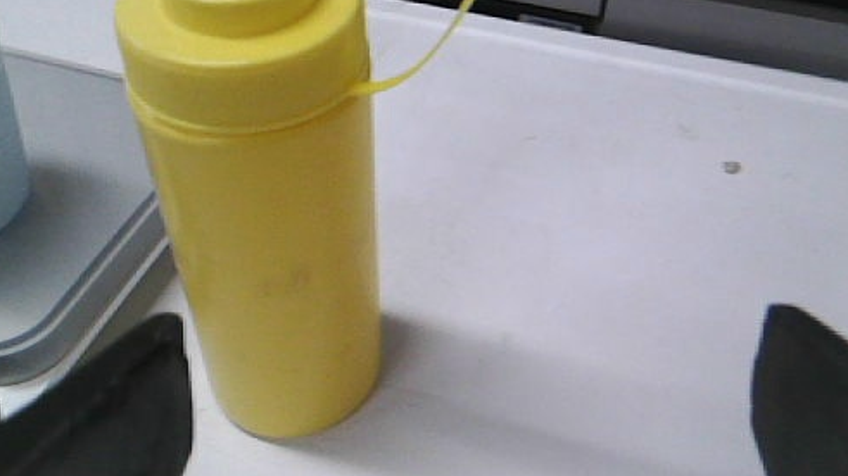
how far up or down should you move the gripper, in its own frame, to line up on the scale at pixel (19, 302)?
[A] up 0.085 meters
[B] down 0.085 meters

B

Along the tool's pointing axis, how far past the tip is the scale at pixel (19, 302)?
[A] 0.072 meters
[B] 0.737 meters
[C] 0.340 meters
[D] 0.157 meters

D

